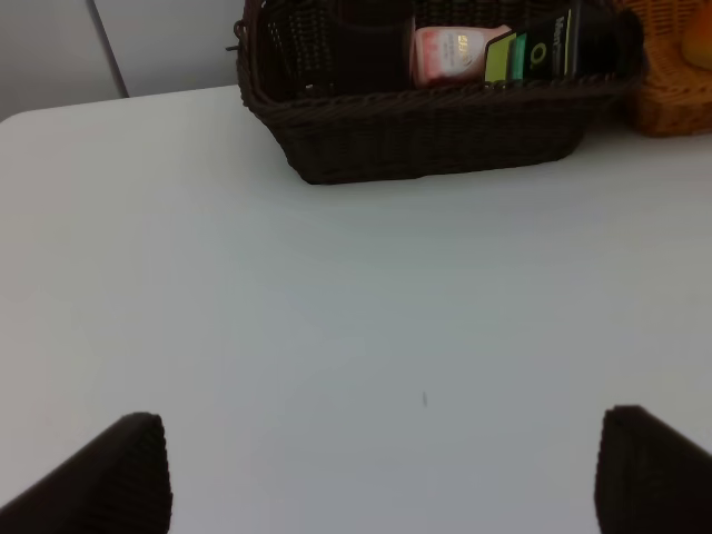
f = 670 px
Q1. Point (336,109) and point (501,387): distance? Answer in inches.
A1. 7.2 inches or so.

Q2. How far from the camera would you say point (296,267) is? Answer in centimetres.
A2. Roughly 41.9 centimetres from the viewpoint.

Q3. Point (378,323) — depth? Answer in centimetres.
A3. Somewhere near 39.0 centimetres.

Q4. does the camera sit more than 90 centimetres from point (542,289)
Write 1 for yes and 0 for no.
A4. 0

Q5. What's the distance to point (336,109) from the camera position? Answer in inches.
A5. About 15.6 inches.

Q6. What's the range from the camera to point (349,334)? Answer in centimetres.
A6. 38.5 centimetres.

